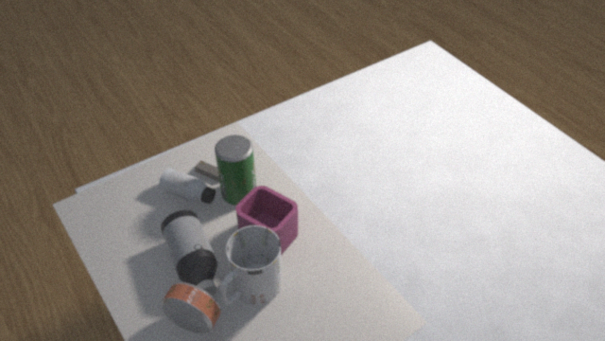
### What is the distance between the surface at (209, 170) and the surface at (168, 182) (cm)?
8.5 cm

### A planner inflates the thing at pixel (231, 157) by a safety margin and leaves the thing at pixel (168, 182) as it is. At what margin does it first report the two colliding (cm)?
0.9 cm

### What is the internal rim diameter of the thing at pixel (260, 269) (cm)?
7.9 cm

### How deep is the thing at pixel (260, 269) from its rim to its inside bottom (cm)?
9.9 cm

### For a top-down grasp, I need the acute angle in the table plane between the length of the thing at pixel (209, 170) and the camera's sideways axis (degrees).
30 deg

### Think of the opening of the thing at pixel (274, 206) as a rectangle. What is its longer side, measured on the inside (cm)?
7.4 cm

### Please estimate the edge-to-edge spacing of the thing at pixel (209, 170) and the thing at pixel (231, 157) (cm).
1.3 cm

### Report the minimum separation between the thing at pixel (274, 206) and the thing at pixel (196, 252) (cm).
5.6 cm

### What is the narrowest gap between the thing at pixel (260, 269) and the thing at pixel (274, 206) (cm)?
1.5 cm

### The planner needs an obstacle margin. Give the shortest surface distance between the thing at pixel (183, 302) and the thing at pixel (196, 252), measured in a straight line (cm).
1.0 cm

